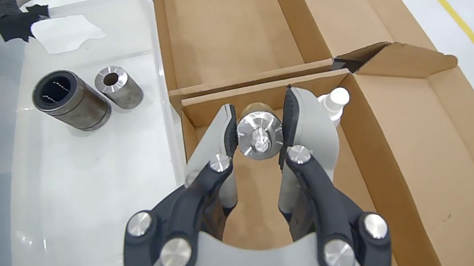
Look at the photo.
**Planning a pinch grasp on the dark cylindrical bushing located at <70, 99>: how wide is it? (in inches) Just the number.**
2.1

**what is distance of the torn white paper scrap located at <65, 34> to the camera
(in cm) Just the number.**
26.2

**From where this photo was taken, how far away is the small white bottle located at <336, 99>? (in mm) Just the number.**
175

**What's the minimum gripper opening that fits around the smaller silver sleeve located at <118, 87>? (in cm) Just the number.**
3.6

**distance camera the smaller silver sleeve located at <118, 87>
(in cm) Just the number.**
25.7

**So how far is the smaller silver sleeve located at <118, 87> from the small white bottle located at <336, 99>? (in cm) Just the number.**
24.9

